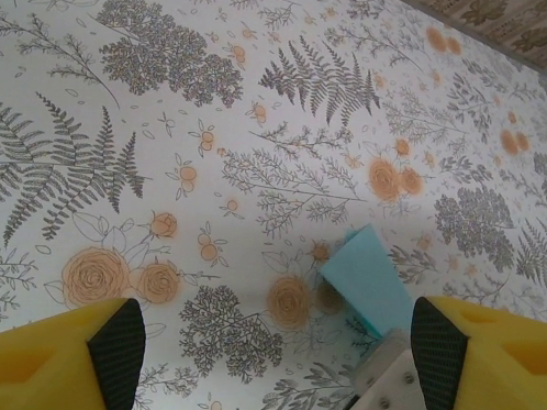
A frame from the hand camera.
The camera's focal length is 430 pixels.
Should the jaws be shifted right to match up with the blue paper at (361, 272)? Return a boolean. True
How much more must the gripper move forward for its fingers to be level with the blue paper at (361, 272), in centimetres? 22.1 centimeters
